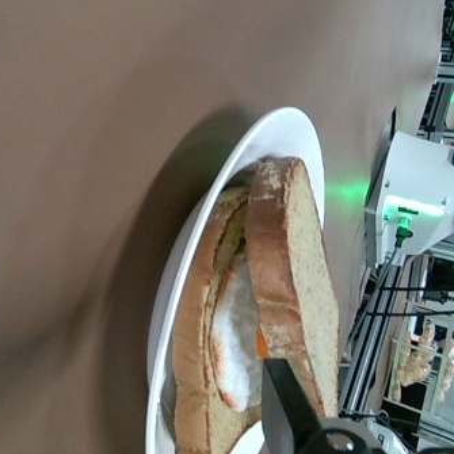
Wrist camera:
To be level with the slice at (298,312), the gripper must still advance 62 mm.
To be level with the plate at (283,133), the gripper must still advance 130 mm.
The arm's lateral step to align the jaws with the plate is 79 mm to the right.
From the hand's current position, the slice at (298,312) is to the right.
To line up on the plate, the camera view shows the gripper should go up.
